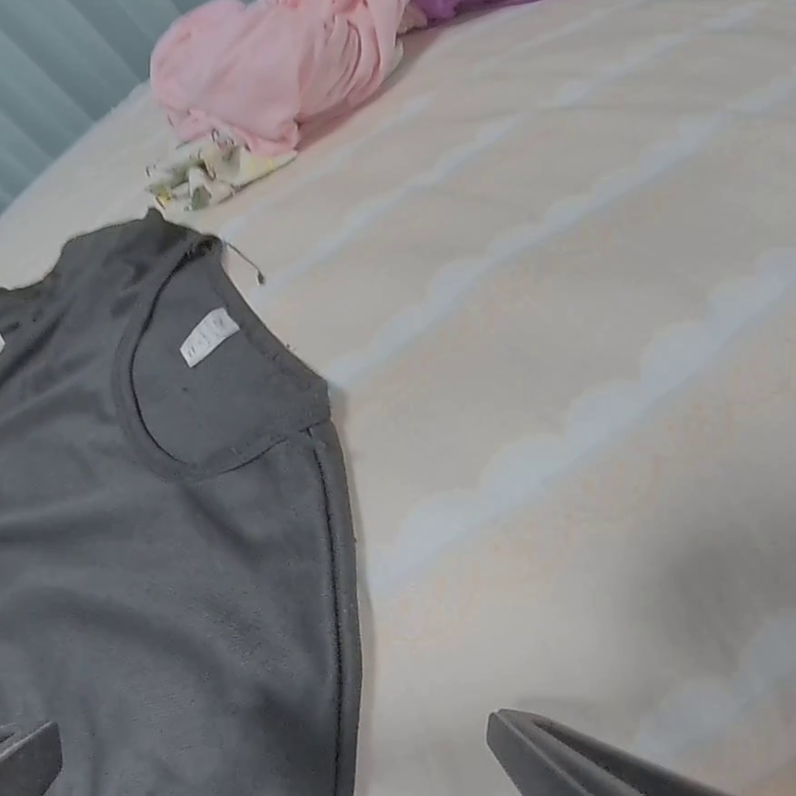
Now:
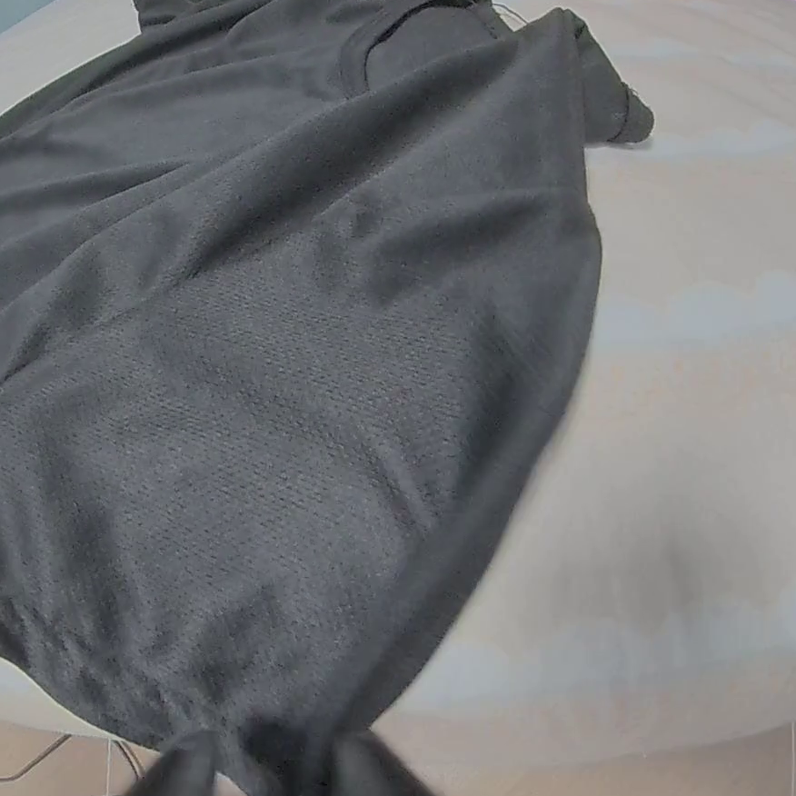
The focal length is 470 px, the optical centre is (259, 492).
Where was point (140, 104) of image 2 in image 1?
[9, 435]
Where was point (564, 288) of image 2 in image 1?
[242, 600]
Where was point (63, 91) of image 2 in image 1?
out of view
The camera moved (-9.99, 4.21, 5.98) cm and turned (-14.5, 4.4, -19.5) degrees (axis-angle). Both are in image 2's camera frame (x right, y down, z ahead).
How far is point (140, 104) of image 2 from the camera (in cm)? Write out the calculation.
Match in image 1: (9, 435)
Lens distortion: too large to triangulate
Estimated depth ~ 21.7 cm
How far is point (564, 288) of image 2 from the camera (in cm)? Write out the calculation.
Match in image 1: (242, 600)
Lens distortion: too large to triangulate
Estimated depth ~ 10.0 cm
